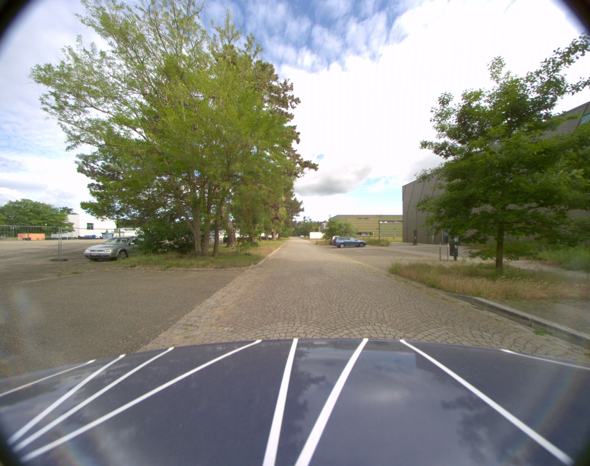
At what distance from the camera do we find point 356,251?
21568mm

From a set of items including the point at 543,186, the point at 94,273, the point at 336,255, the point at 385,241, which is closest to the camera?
the point at 543,186

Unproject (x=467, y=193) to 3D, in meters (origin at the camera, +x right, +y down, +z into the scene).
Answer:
(5.45, -1.32, 6.58)

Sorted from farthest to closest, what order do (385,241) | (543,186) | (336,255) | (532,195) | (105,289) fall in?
(385,241) > (336,255) > (105,289) > (532,195) > (543,186)

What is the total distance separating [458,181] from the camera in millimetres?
6849

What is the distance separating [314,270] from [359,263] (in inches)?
189

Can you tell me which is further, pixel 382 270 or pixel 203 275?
pixel 382 270

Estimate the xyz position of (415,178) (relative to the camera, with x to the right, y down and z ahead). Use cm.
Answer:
(411, -198, 716)

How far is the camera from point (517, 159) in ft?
17.1

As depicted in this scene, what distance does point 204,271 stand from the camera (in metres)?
9.36

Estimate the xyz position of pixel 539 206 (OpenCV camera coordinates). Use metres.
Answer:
(6.17, -0.73, 5.26)

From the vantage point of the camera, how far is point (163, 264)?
989 centimetres

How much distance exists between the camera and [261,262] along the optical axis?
41.7 ft

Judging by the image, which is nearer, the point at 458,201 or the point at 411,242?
the point at 458,201

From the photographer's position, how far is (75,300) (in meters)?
5.33

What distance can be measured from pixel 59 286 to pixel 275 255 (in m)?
12.6

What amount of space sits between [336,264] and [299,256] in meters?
4.93

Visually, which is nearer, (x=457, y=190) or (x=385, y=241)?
(x=457, y=190)

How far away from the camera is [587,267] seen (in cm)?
839

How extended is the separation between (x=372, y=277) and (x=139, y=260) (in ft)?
35.9

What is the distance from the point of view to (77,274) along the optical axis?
8.74 meters

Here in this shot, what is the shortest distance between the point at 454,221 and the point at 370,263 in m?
6.77

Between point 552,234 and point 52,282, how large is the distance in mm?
16598
